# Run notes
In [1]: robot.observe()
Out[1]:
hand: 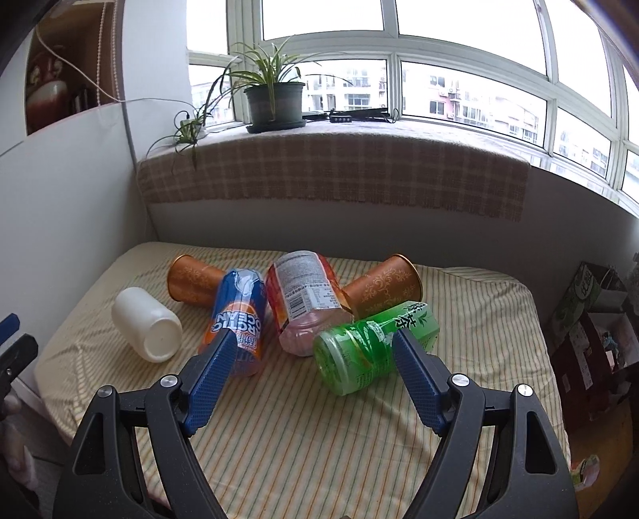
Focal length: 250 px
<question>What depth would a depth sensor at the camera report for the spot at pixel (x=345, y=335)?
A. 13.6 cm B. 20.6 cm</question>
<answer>B.</answer>
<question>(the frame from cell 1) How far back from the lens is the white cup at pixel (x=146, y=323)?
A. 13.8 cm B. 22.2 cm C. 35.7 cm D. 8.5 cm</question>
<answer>B.</answer>
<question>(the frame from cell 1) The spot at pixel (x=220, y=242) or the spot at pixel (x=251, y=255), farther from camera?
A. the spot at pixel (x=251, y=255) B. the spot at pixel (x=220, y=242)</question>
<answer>B.</answer>
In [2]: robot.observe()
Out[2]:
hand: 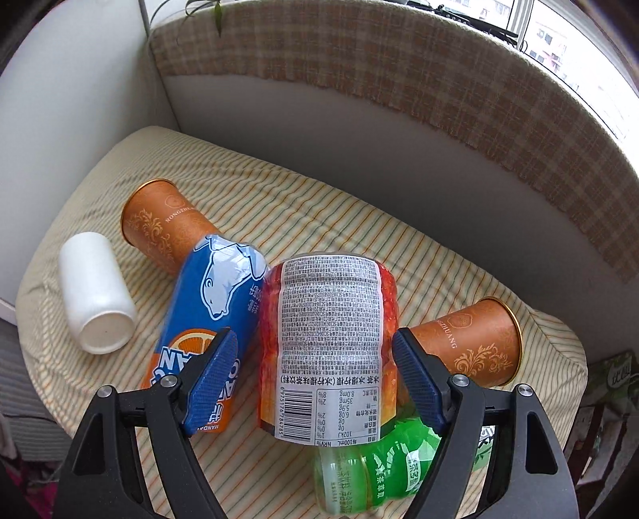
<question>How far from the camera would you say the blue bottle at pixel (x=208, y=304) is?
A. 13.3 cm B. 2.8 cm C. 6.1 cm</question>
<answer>A.</answer>
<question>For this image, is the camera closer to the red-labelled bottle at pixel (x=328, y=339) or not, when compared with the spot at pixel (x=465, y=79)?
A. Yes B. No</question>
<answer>A.</answer>
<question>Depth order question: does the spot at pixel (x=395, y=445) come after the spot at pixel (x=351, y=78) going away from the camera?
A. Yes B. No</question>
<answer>B.</answer>
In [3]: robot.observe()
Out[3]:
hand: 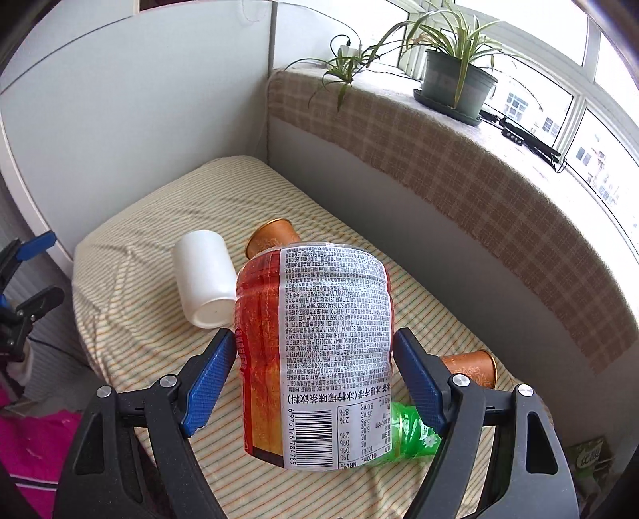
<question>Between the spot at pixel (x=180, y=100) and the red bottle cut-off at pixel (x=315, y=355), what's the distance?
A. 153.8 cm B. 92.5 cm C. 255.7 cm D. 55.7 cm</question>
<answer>D.</answer>
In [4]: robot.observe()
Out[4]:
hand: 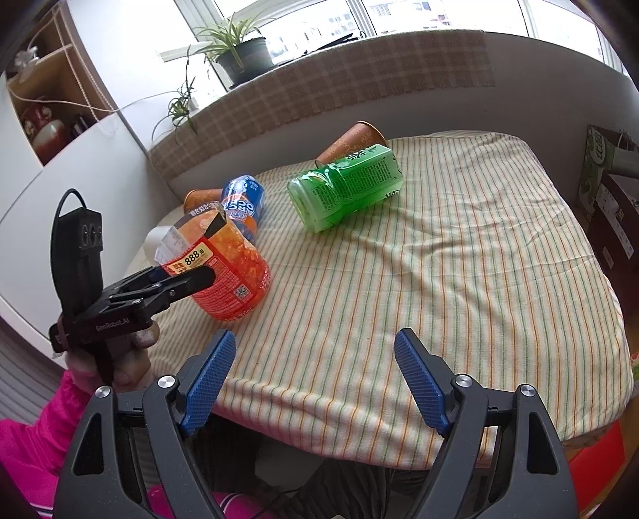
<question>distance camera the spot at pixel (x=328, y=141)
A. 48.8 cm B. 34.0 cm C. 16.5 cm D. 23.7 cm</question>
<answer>A.</answer>
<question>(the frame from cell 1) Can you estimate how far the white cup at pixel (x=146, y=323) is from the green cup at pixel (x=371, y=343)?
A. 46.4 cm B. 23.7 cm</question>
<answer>B.</answer>
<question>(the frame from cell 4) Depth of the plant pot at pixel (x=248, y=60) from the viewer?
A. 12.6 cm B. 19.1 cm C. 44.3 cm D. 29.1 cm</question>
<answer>C.</answer>
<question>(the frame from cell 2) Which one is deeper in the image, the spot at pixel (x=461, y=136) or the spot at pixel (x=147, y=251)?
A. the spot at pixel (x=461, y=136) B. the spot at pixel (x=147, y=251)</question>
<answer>A.</answer>
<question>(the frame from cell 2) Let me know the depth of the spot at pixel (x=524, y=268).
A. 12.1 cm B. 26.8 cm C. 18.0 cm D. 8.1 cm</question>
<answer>B.</answer>
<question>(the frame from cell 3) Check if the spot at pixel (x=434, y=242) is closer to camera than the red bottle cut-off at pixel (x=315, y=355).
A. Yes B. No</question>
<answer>B.</answer>
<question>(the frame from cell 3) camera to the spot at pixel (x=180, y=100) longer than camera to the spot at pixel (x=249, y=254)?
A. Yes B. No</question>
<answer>A.</answer>
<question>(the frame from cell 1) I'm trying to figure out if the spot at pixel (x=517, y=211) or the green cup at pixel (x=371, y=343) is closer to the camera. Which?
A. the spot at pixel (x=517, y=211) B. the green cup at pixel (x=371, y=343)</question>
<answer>B.</answer>
